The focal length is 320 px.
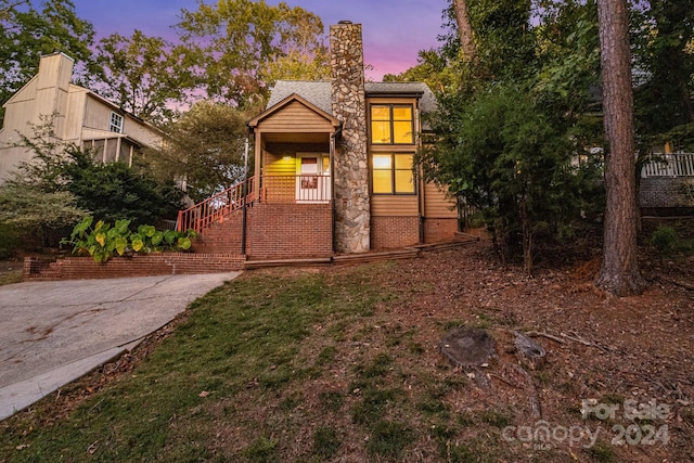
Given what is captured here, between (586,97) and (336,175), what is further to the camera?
(336,175)

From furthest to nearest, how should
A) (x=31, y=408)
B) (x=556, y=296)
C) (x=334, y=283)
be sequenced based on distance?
(x=334, y=283) > (x=556, y=296) > (x=31, y=408)

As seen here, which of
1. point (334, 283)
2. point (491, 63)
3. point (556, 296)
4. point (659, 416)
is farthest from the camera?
point (491, 63)

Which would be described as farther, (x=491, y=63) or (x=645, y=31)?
(x=491, y=63)

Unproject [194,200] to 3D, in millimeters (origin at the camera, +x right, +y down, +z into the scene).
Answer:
(-8885, -1834, 18562)

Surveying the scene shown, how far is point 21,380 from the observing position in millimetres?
3498

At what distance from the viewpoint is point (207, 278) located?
7.59 meters

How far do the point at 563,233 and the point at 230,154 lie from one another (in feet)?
44.7

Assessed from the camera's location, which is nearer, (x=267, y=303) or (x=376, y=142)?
(x=267, y=303)

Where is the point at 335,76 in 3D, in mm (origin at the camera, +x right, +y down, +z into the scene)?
(-391, -5328, 10938)

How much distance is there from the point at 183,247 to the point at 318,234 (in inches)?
146

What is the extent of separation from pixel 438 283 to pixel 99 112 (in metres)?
19.4

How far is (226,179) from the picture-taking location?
1565 centimetres

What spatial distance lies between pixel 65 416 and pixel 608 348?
5.14m

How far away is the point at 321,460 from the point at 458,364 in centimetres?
151

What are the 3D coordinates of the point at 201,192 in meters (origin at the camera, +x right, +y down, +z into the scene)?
(-8.33, -2.23, 18.17)

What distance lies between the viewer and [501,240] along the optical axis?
5883 mm

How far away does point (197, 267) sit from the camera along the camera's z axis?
27.2ft

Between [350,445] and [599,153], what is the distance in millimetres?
5588

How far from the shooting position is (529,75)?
25.6 feet

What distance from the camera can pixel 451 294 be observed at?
5105mm

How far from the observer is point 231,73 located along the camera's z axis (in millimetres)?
21766

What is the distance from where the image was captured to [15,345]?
4316 mm
